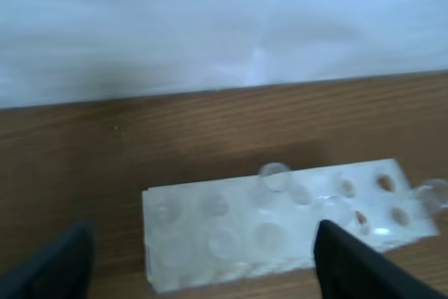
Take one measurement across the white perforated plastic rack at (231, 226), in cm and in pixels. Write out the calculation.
True size ~ 18.0 cm
Edges: (145, 241), (414, 193)
Size in pixels = sqrt((414 - 145)**2 + (241 - 193)**2) = 273 px
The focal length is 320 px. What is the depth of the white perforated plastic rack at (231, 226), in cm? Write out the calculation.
Depth = focal length * true size / size in pixels = 320 * 18.0 / 273 = 21.1 cm
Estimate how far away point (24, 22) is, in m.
0.261
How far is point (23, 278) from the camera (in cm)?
6.5
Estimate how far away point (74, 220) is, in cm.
27.9
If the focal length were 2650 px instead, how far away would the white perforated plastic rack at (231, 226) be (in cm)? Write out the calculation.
Depth = focal length * true size / size in pixels = 2650 * 18.0 / 273 = 174.7 cm
